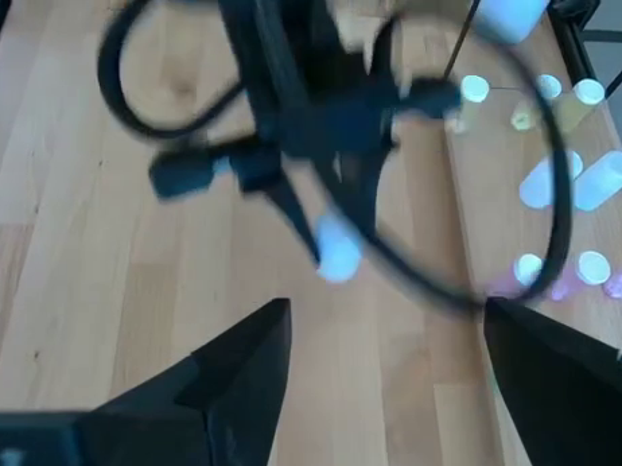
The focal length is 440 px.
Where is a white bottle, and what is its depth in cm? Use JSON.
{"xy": [611, 173], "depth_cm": 39.3}
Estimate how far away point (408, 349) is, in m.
0.41
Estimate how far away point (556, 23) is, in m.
0.62
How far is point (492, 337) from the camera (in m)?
0.10
